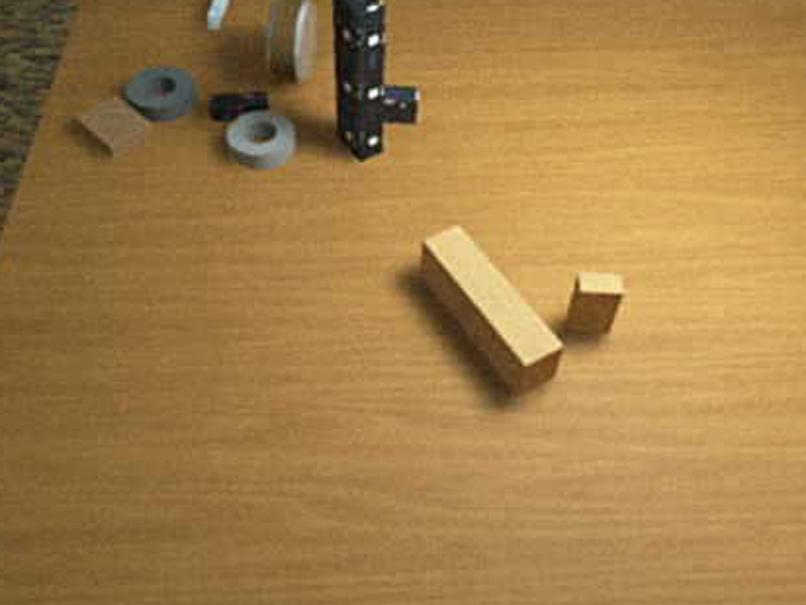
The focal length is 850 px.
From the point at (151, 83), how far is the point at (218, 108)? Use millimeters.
87

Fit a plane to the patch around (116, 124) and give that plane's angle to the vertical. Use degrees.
90

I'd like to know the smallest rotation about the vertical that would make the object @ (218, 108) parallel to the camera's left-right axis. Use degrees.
5

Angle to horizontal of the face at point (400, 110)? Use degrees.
88

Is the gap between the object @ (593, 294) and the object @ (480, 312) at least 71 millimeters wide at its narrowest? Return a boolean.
false

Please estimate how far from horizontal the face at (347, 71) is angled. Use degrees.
90

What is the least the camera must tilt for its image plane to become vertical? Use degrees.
53

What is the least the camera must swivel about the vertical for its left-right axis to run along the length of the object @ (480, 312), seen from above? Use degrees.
59

